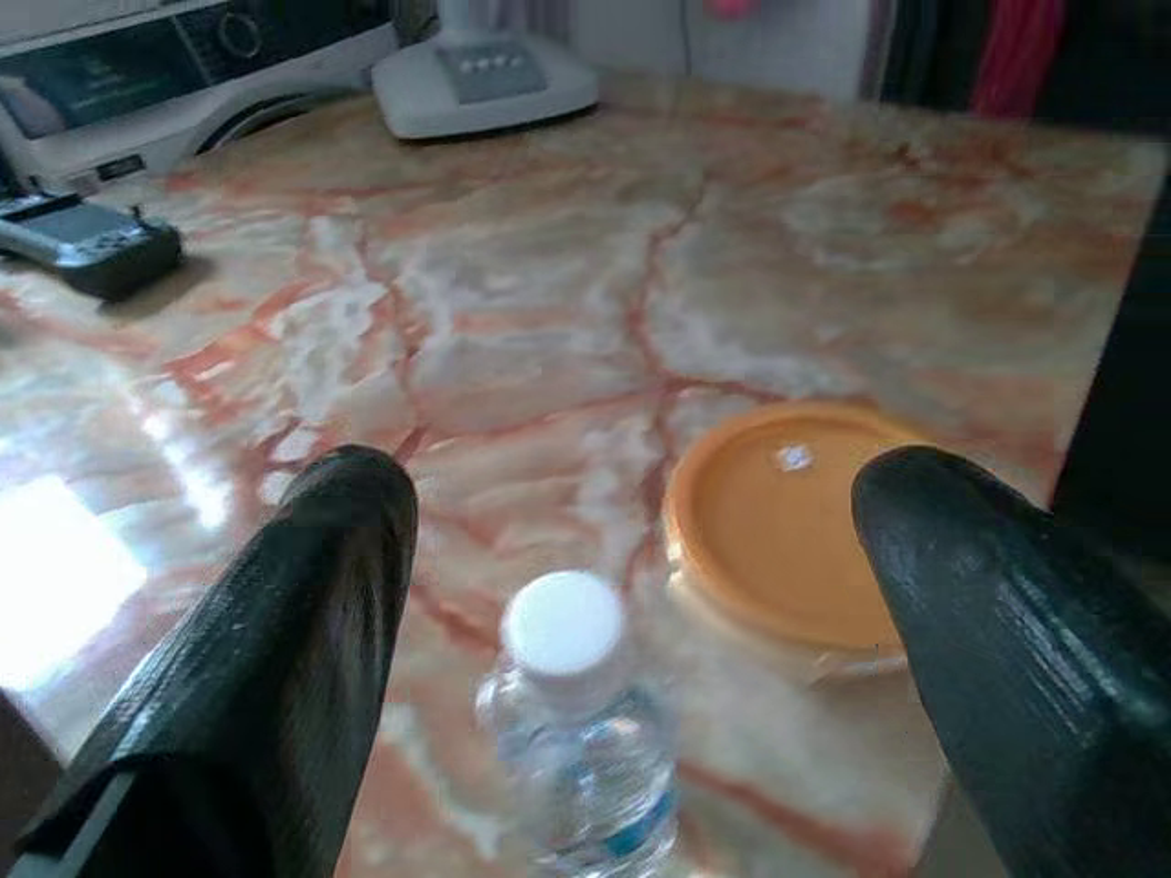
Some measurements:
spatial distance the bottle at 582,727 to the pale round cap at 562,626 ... 3 centimetres
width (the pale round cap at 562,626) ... 3 centimetres
